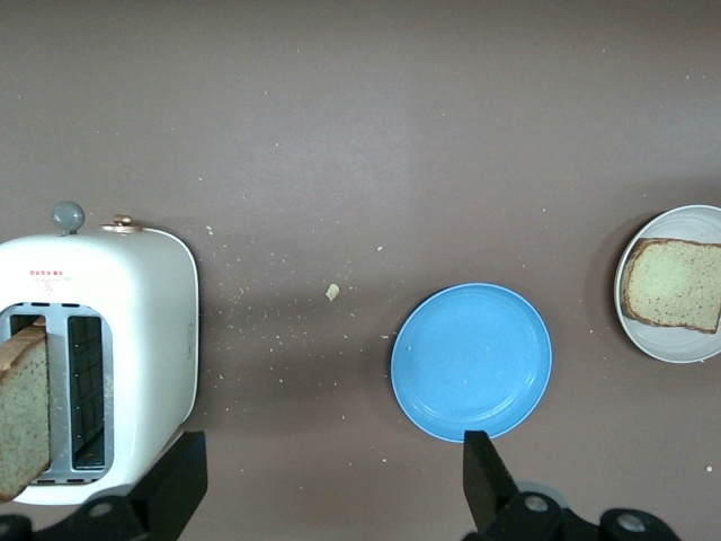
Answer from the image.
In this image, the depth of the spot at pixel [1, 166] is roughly 46.6 centimetres.
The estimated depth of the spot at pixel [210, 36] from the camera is 46.9 centimetres.
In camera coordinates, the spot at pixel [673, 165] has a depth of 53.8 centimetres.
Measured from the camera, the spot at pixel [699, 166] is 54.1 centimetres away.
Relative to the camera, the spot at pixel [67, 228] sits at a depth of 34.6 centimetres.
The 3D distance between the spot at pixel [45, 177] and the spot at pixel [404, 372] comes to 46.0 centimetres.
